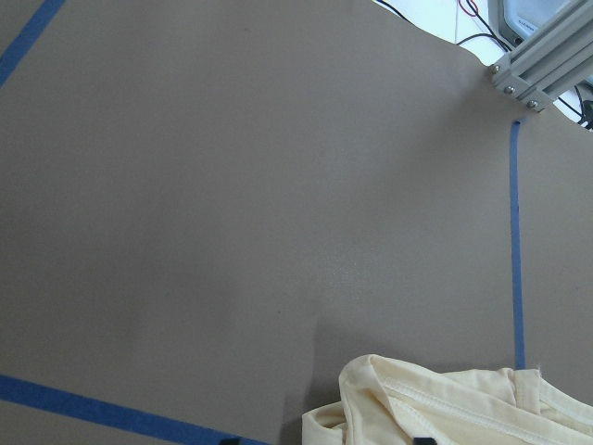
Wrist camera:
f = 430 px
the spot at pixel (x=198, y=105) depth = 297 mm
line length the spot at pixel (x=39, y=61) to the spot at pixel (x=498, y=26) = 709 mm
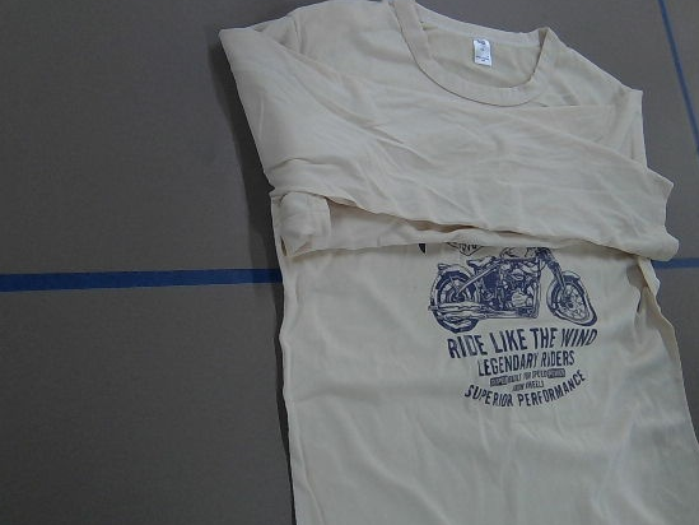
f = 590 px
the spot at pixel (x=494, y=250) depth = 505 mm
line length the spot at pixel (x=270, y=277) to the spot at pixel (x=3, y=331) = 164 mm
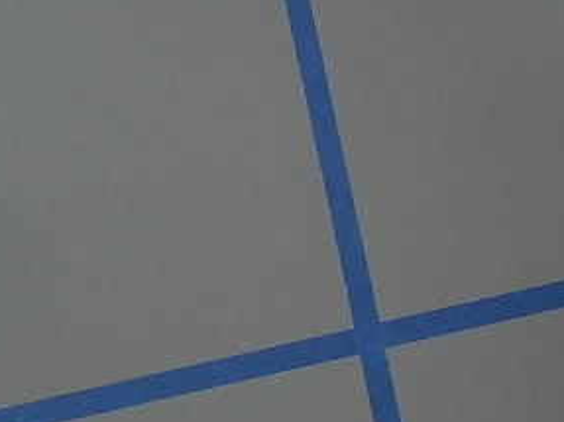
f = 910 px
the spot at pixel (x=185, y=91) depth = 374 mm
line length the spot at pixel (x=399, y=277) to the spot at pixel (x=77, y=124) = 142 mm
